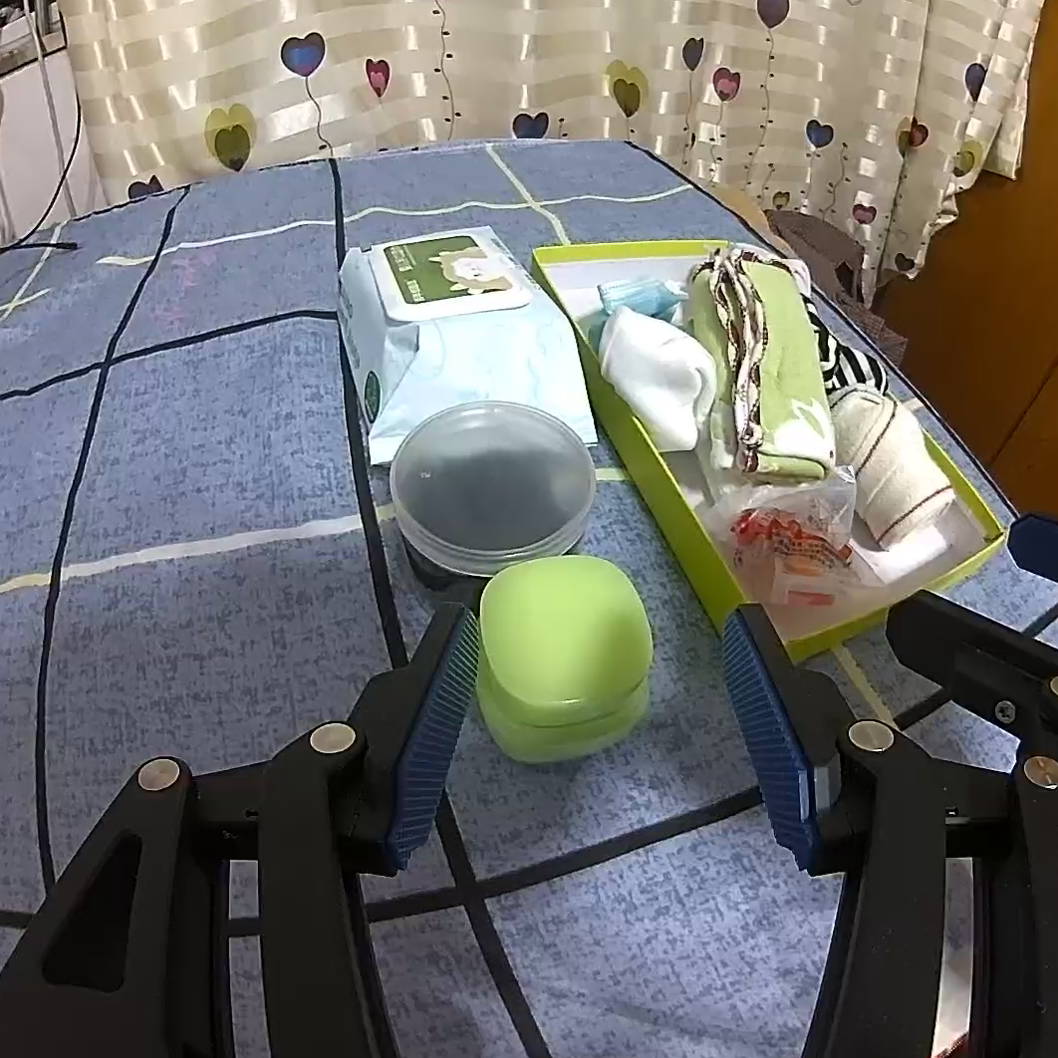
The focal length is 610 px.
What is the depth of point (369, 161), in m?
0.53
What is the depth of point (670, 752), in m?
0.20
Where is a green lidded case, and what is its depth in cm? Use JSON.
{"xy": [565, 658], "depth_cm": 16.2}
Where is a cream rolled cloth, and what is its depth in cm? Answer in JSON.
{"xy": [894, 473], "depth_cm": 25.5}
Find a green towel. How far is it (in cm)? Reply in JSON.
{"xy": [774, 369], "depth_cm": 25.7}
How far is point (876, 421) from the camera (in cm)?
26.4
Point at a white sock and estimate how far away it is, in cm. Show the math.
Pixel: (660, 374)
Edges: (616, 313), (701, 424)
Span in pixels = √((701 - 616)² + (424 - 313)²) = 140 px
Actual span ≈ 6.2 cm
Depth = focal length · actual span / span in pixels = 610 · 6.2 / 140 = 27.0 cm
